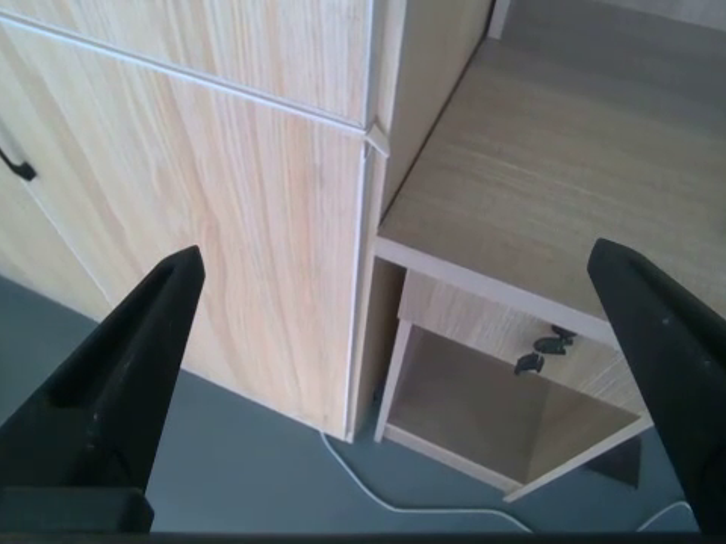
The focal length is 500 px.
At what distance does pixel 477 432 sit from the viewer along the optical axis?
0.846 metres

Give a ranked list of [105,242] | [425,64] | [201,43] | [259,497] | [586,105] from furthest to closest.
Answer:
[259,497] → [105,242] → [586,105] → [425,64] → [201,43]

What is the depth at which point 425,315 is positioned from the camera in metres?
0.469

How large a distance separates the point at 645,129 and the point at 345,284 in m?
0.324

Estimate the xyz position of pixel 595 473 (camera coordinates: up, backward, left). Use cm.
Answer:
(-37.0, -91.6, -42.4)

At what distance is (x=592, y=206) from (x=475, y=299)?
0.125 metres

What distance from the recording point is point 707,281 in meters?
0.388

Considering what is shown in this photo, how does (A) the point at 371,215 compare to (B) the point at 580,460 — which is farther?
(B) the point at 580,460

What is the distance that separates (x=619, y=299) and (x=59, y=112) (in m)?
0.451

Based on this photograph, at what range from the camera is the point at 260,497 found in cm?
85.3

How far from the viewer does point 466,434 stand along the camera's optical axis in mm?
843

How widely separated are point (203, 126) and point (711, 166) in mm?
444

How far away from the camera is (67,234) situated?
24.14 inches

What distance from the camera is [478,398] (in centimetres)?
88.3

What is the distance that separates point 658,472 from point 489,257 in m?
0.799

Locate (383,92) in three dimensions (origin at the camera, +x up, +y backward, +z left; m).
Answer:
(0.105, -0.296, -0.012)

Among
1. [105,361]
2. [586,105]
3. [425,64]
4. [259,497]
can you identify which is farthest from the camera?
[259,497]

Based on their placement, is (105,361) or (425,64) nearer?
(105,361)

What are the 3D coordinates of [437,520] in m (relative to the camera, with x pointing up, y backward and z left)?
(-0.430, -0.858, -0.130)

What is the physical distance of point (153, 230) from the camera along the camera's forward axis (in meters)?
0.506

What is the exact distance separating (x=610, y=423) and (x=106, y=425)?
0.605 meters

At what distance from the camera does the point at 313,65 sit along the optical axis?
0.919 feet
